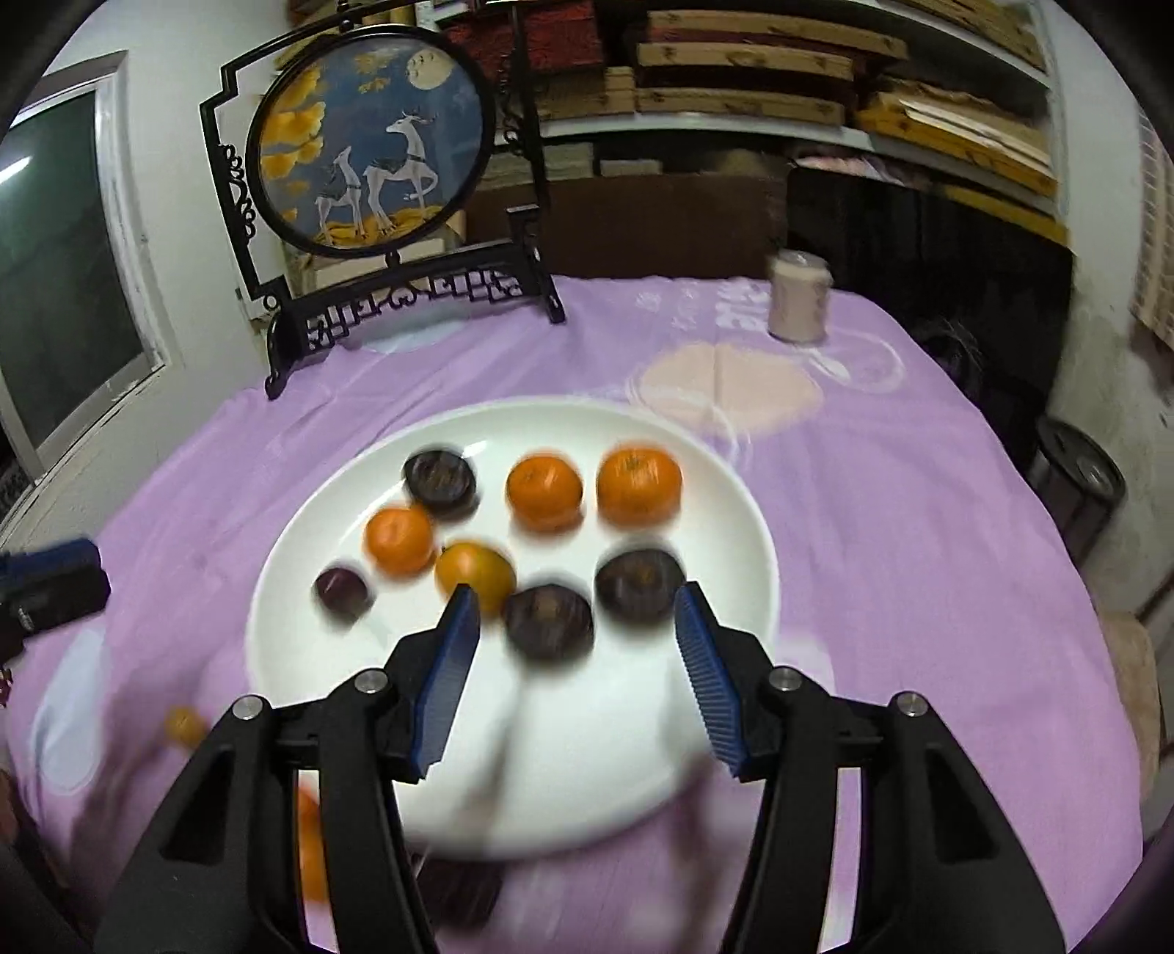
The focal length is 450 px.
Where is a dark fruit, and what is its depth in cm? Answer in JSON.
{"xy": [637, 584], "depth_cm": 18.4}
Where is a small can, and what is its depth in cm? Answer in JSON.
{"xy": [800, 279], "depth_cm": 37.5}
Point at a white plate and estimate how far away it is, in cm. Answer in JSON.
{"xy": [560, 759], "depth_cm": 14.8}
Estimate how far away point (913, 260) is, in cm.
80.5
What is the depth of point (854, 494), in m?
0.240
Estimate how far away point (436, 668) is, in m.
0.083
